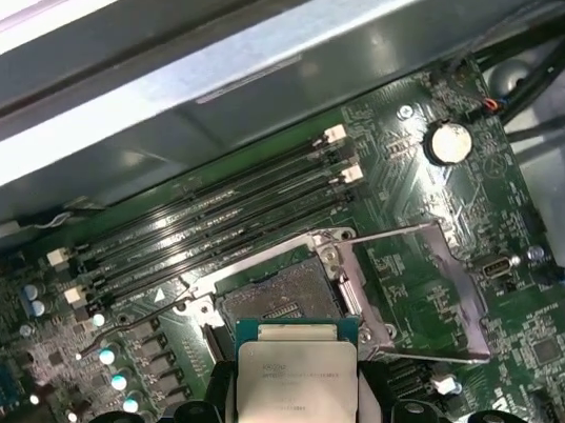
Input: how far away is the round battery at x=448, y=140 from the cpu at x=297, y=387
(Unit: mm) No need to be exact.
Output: 141 millimeters
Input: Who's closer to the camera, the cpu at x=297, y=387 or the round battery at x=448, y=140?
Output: the cpu
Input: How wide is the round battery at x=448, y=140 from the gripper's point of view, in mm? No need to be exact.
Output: 23 millimeters
